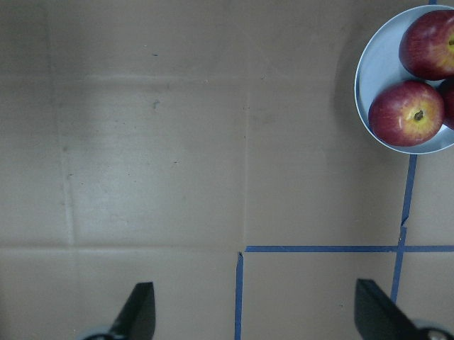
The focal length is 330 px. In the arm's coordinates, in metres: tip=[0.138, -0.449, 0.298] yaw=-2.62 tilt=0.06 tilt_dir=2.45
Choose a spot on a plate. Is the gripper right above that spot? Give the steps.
Plate: at (380, 70)
Where the gripper would land: (234, 179)
Gap right in the image: about 0.191 m
Gap up in the image: about 0.139 m
Image right, in the arm's axes = (cos(yaw), sin(yaw)) = (cos(-2.62), sin(-2.62)) = (-0.867, -0.498)
Image up, in the arm's axes = (-sin(yaw), cos(yaw)) = (0.498, -0.867)
Move = gap right * image right + gap up * image up = 0.191 * (-0.867, -0.498) + 0.139 * (0.498, -0.867) = (-0.096, -0.216) m
Goal = tip + move = (0.138, -0.449) + (-0.096, -0.216) = (0.042, -0.665) m
Length of the move = sqrt((-0.096)^2 + (-0.216)^2) = 0.236 m
Lined up (within 0.02 m)? 0.236 >= 0.02, so no
